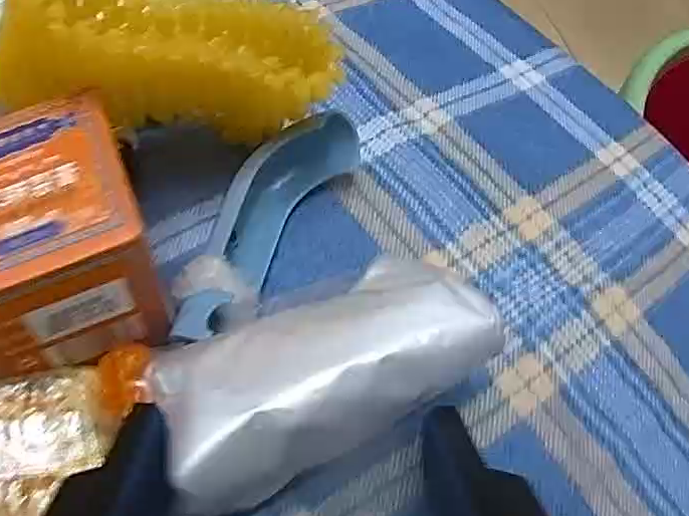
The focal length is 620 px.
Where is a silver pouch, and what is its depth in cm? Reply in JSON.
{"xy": [322, 370], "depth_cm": 11.0}
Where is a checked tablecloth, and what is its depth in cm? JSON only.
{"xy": [612, 299], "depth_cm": 15.7}
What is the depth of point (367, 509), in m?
0.128
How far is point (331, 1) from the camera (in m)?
0.224
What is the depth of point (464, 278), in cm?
16.0
